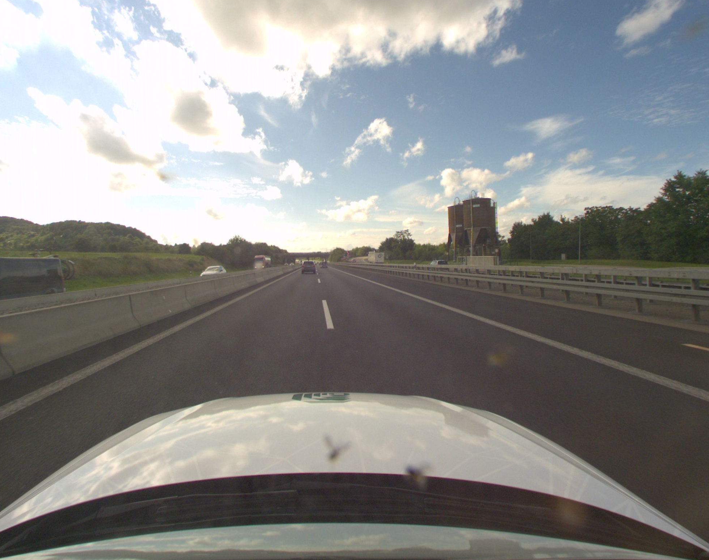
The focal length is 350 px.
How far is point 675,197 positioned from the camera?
48.9 metres

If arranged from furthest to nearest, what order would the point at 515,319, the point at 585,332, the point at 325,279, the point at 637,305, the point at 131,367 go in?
1. the point at 325,279
2. the point at 637,305
3. the point at 515,319
4. the point at 585,332
5. the point at 131,367

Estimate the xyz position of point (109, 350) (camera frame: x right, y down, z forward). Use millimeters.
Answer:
(-4327, 1221, 5783)

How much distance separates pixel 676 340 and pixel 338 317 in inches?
263

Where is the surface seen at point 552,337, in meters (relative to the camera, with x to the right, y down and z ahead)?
(3.68, 1.05, 7.20)

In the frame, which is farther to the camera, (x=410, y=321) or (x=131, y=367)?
(x=410, y=321)

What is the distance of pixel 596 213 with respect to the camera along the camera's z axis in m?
68.0

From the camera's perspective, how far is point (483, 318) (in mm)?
9468

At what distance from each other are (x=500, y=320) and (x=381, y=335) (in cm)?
353

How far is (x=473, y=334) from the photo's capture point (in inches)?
297

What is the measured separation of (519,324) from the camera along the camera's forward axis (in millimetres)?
8697

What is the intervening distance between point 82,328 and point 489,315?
31.5ft

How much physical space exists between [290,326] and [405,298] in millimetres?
6944

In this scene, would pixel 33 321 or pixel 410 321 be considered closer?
pixel 33 321

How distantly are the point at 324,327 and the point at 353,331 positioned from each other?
0.80 m

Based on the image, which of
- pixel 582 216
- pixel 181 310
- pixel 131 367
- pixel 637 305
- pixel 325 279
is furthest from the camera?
pixel 582 216

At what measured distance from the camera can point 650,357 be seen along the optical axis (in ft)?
19.3

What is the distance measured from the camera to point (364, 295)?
15.5m

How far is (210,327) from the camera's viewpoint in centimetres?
802

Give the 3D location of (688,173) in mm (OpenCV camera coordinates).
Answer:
(43202, -13978, 50634)

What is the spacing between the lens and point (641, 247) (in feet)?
185

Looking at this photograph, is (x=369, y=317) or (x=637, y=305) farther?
(x=637, y=305)

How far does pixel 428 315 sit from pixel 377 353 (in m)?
4.43
